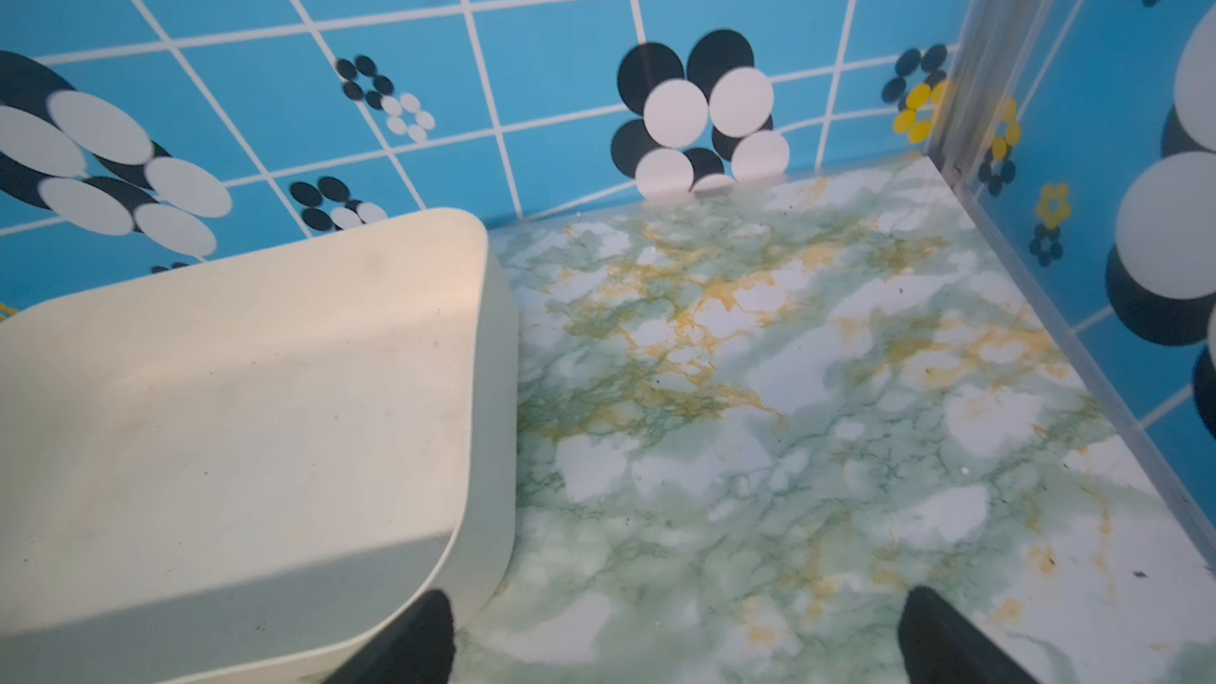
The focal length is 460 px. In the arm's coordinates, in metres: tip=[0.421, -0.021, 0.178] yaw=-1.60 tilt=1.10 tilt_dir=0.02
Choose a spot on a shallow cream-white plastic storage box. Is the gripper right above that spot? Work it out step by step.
Shallow cream-white plastic storage box: pixel (243, 426)
Spot straight below the gripper: (699, 676)
Error right in the image: about -0.314 m
Error up in the image: about 0.136 m
Image right, in the arm's axes = (cos(yaw), sin(yaw)) = (cos(-1.60), sin(-1.60)) = (-0.029, -1.000)
Image up, in the arm's axes = (-sin(yaw), cos(yaw)) = (1.000, -0.029)
Move = error right * image right + error up * image up = -0.314 * (-0.029, -1.000) + 0.136 * (1.000, -0.029) = (0.145, 0.310) m
Target = tip + move = (0.421, -0.021) + (0.145, 0.310) = (0.566, 0.289) m
Length of the move = sqrt(0.145^2 + 0.310^2) = 0.342 m
Lined up (within 0.02 m)? 0.342 >= 0.02, so no
